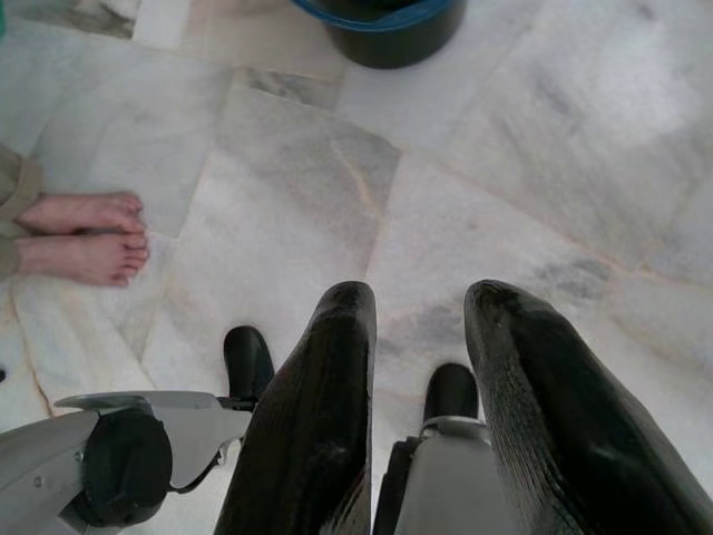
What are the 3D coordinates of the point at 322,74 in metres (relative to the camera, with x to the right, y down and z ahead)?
(-0.056, -0.310, 0.723)

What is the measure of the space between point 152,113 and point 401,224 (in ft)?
1.624

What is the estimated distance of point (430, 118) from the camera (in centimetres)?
67.9

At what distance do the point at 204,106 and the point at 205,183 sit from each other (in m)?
0.137

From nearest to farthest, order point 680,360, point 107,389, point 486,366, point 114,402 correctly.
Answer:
1. point 486,366
2. point 114,402
3. point 680,360
4. point 107,389

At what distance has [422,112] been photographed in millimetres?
682

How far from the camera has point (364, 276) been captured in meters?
0.682

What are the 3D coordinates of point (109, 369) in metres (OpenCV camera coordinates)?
(-0.418, 0.174, 0.757)

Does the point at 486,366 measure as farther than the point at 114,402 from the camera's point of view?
No

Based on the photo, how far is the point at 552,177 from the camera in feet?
2.092

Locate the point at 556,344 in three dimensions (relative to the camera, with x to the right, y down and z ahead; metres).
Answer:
(0.030, 0.012, 0.068)

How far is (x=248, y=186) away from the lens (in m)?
0.734

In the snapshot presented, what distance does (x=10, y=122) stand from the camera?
886 mm

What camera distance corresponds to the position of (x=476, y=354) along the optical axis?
92 mm

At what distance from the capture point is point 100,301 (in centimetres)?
77.3

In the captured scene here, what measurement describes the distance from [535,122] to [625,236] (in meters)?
0.204

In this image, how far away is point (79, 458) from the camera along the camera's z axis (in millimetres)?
303

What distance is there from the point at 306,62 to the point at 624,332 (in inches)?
24.55

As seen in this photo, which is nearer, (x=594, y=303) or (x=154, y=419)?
(x=154, y=419)

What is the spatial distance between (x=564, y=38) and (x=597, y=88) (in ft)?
0.295

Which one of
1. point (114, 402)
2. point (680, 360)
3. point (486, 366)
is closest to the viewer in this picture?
point (486, 366)

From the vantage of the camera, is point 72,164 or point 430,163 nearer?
point 430,163

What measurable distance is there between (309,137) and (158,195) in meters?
0.282
